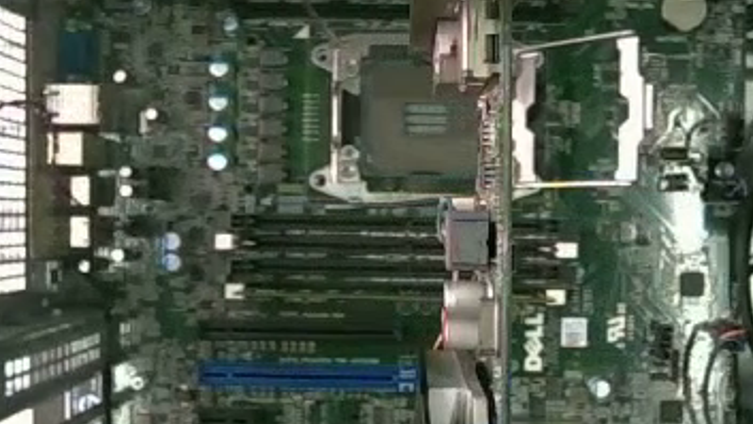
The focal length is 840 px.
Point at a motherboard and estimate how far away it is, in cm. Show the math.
Pixel: (271, 184)
Edges: (64, 261), (725, 240)
Apparent size = √((725 − 64)² + (261 − 240)²) = 661 px
Actual size ≈ 29.4 cm
Depth = focal length × actual size / apparent size = 840 × 29.4 / 661 = 37.4 cm
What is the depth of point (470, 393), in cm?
14.1
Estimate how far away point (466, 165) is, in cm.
37.5
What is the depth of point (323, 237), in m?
0.377
